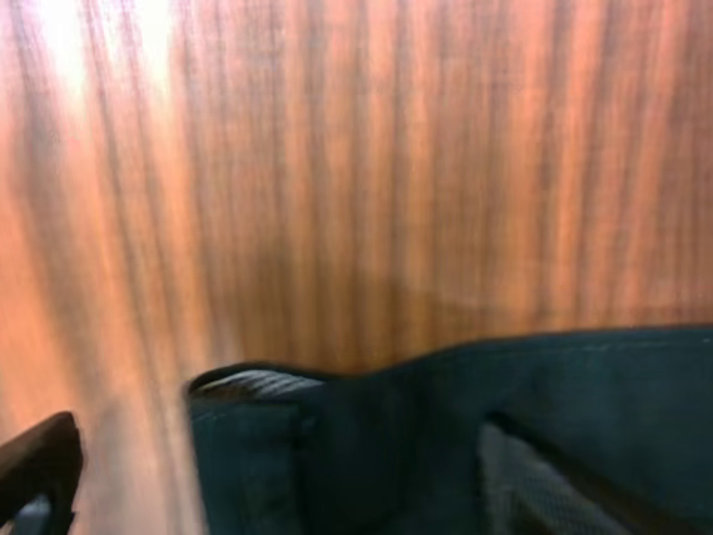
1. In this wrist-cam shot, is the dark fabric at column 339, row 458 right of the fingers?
yep
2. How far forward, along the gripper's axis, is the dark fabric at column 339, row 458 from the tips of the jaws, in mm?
6 mm along the approach axis.
